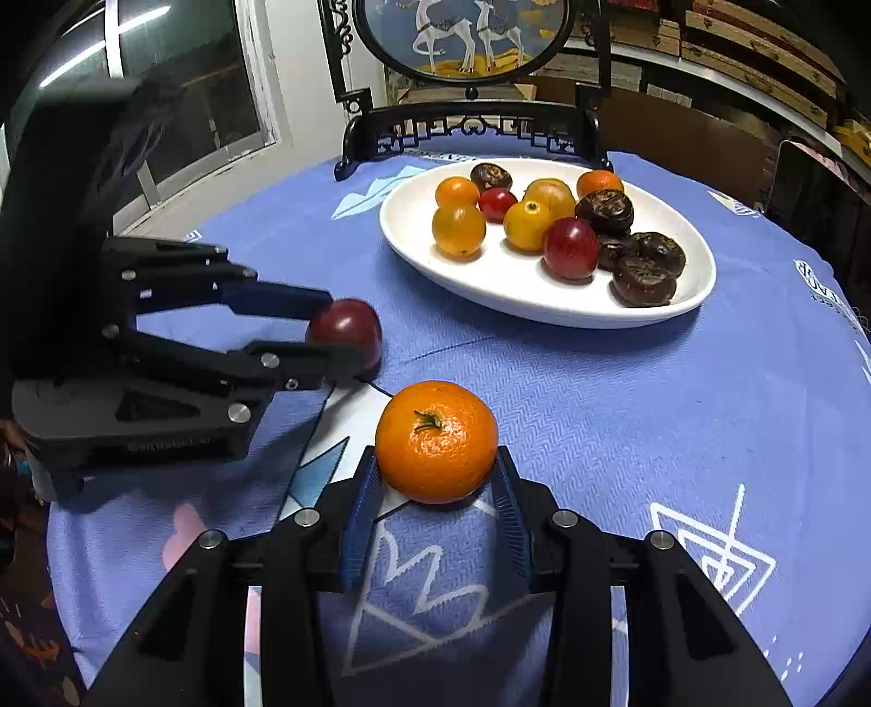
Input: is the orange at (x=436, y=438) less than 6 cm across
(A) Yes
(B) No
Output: A
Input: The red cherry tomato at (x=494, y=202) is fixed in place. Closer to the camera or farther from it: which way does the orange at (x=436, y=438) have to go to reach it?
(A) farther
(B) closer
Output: A
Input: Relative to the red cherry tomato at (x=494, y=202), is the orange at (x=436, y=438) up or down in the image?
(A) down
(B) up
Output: A
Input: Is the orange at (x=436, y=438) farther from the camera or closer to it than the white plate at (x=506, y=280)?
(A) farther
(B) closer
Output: B
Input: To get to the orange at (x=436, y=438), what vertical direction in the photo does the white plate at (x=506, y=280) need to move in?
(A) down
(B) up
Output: A
